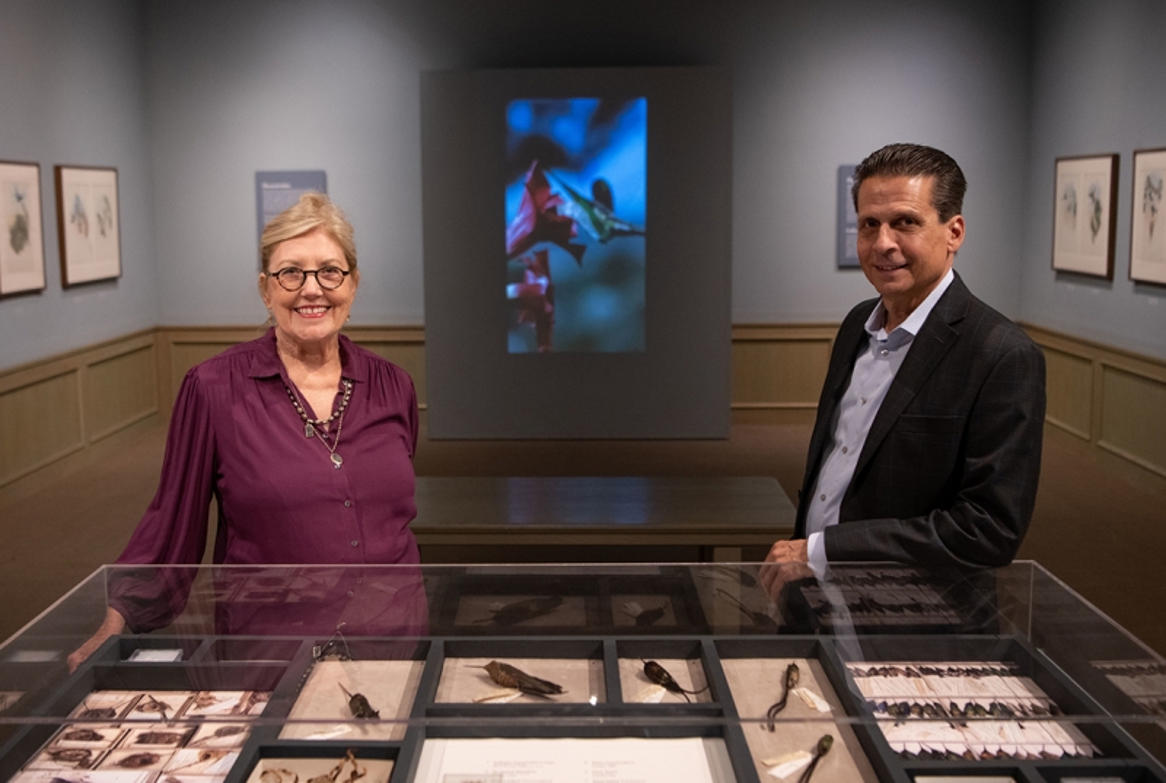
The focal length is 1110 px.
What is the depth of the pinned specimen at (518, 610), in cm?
198.2
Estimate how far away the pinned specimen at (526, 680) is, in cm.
175.4
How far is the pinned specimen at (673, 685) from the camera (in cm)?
176.0
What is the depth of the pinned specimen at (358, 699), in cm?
167.4
